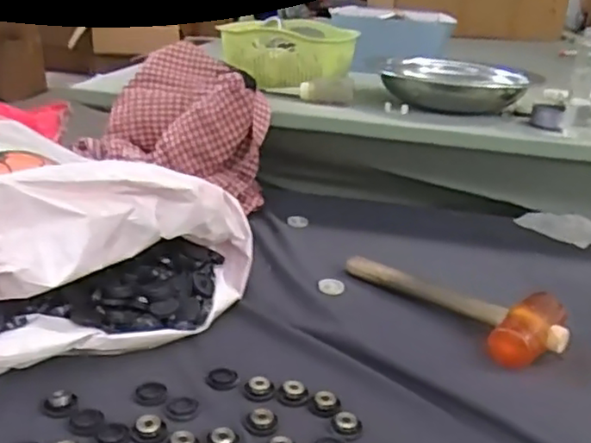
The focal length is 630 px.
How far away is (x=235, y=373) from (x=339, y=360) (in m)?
0.116

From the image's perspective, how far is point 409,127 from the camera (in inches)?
40.67

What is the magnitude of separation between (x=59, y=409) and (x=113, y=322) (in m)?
0.106

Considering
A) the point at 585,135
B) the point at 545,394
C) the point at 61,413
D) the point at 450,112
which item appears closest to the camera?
the point at 61,413

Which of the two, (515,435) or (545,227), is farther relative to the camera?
(545,227)

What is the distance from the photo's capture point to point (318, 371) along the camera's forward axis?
69.0 cm

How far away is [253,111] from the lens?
983mm

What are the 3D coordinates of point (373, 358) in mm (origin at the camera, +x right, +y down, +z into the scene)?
(88, 155, 715)

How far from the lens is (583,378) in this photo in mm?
700

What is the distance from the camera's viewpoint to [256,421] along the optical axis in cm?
61.6

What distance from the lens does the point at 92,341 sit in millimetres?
662

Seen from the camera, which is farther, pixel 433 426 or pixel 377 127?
pixel 377 127

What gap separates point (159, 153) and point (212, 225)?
26.5cm

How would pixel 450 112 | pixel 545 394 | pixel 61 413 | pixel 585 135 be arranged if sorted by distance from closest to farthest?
pixel 61 413 < pixel 545 394 < pixel 585 135 < pixel 450 112

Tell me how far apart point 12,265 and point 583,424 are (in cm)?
58.2

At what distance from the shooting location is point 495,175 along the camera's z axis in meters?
1.108

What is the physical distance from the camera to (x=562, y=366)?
0.719m

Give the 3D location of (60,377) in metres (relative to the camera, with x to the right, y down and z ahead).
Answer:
(-0.245, 0.162, 0.661)

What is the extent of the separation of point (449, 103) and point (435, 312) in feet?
1.364

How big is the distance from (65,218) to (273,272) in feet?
1.086

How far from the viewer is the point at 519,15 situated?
2.206 m

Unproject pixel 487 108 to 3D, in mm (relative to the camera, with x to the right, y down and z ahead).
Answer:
(322, -191, 1065)

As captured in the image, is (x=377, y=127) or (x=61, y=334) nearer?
(x=61, y=334)
